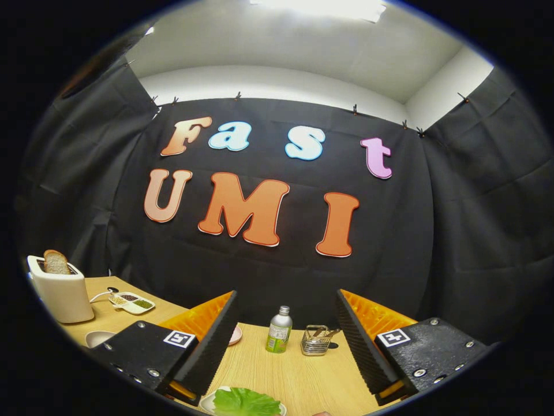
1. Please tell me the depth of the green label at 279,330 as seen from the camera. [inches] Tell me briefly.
From the viewpoint of this photo, the green label at 279,330 is 16 inches away.
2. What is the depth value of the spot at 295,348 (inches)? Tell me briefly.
The camera is separated from the spot at 295,348 by 17 inches.
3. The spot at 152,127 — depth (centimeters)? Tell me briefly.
Relative to the camera, the spot at 152,127 sits at a depth of 114 centimeters.
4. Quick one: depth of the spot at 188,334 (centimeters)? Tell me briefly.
Seen from the camera, the spot at 188,334 lies at a depth of 6 centimeters.
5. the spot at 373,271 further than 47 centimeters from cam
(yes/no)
yes
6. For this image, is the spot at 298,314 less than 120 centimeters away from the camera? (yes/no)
yes
